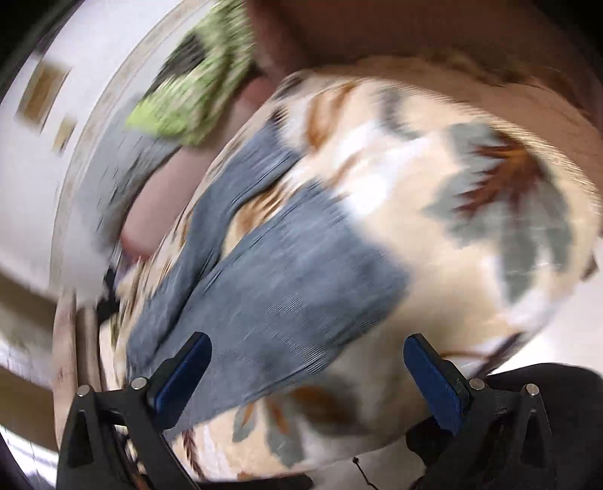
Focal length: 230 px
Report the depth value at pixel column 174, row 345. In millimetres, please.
Roughly 314 millimetres.
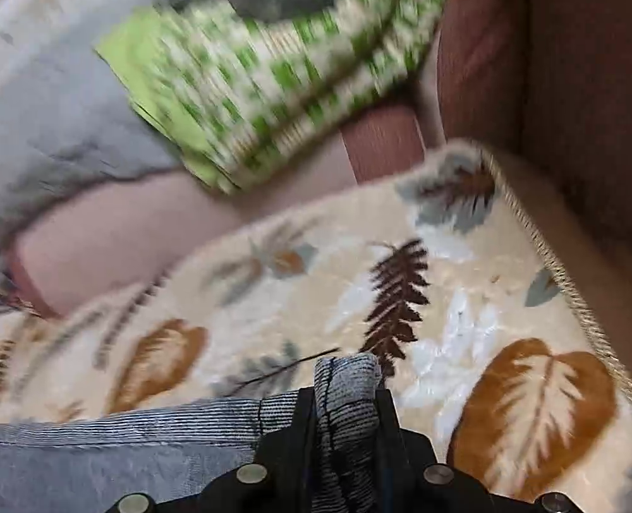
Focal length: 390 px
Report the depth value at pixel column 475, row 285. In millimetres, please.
Roughly 321 millimetres.
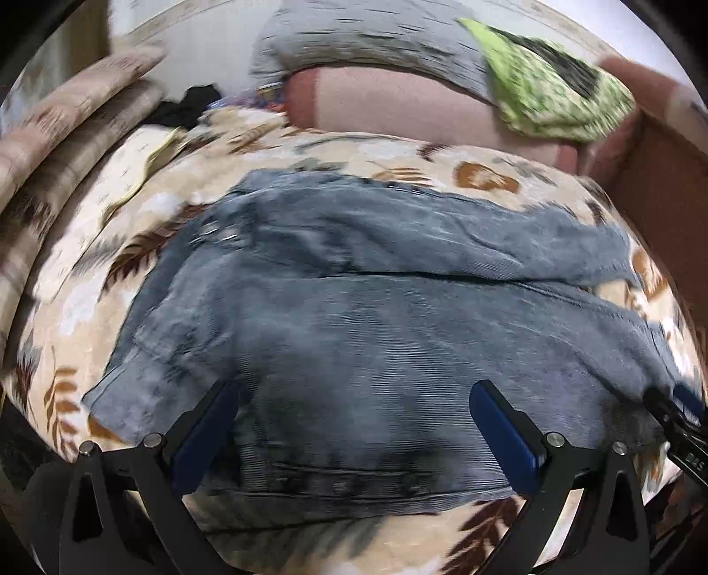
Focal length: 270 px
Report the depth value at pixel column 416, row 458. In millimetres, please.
Roughly 129 millimetres.
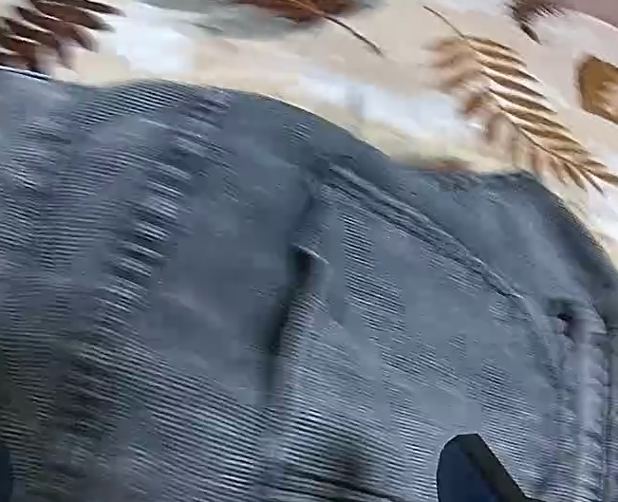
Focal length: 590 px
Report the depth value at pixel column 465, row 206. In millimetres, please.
Roughly 246 millimetres.
